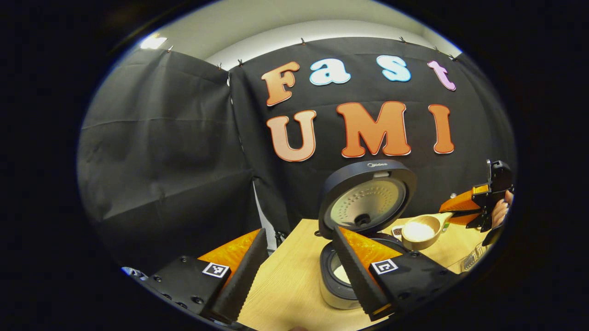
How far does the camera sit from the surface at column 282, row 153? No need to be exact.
In this image, the depth of the surface at column 282, row 153 is roughly 90cm.
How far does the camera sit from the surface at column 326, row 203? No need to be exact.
The depth of the surface at column 326, row 203 is 27cm.
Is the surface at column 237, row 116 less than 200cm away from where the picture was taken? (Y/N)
Y.
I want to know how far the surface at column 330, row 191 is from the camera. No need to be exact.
The surface at column 330, row 191 is at a depth of 25cm.
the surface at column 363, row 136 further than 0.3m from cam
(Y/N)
Y.
